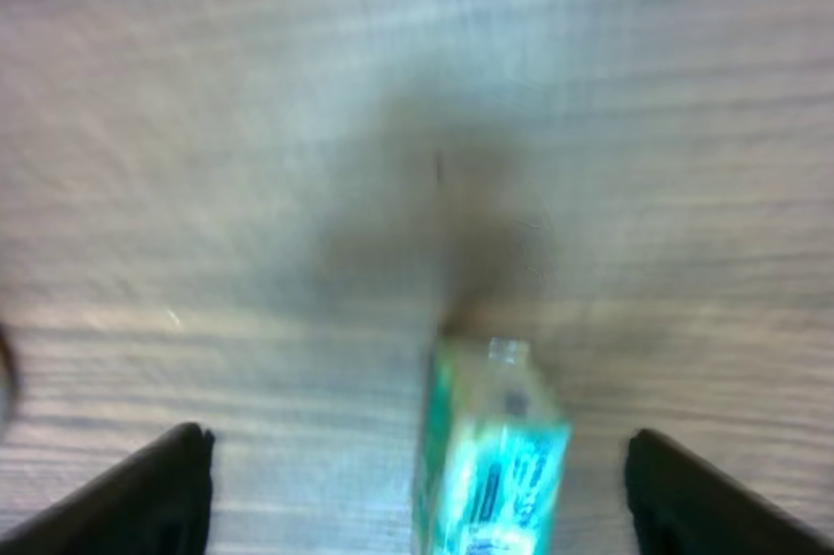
tool tip to the teal packet along axis ... 1.1cm
the teal packet sideways distance from gripper ... 1.3cm right
